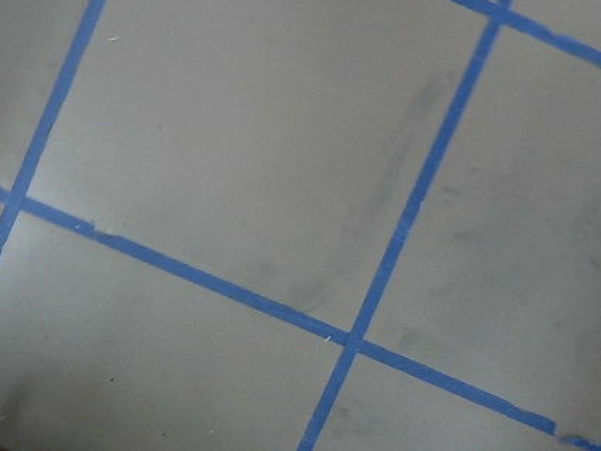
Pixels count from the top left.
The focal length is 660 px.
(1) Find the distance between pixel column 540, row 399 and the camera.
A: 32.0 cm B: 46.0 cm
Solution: B: 46.0 cm
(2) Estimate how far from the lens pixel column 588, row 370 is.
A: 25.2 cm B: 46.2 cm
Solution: B: 46.2 cm
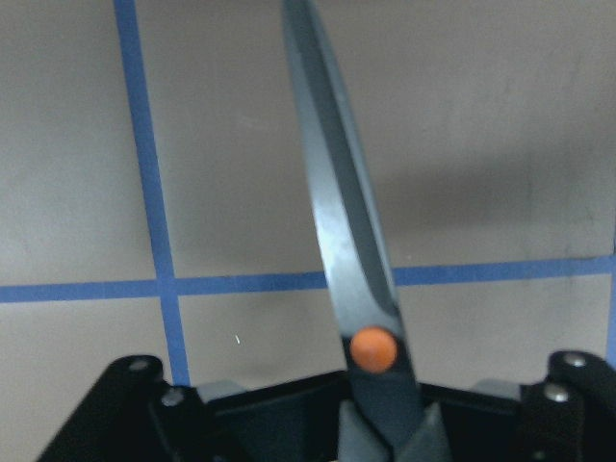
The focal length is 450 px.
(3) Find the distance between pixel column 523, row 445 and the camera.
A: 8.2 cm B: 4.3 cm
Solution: A: 8.2 cm
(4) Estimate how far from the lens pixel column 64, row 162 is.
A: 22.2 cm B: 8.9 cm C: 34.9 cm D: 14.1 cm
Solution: A: 22.2 cm
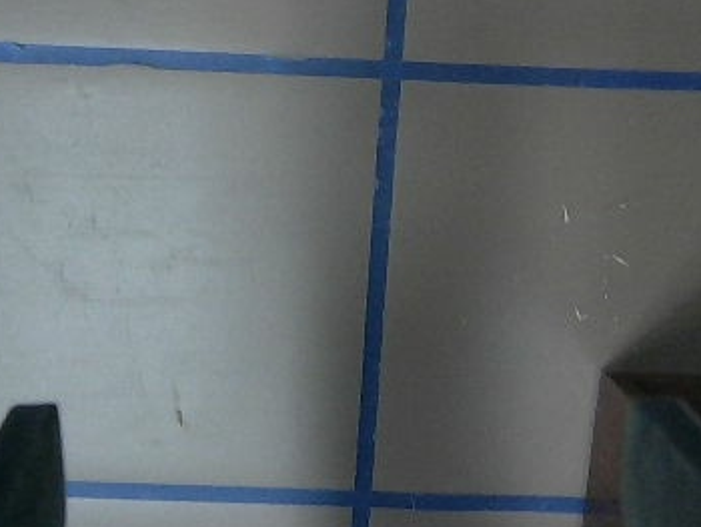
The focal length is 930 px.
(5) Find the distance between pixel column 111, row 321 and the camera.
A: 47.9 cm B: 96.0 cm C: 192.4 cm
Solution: A: 47.9 cm
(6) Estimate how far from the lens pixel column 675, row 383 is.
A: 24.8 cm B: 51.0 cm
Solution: B: 51.0 cm
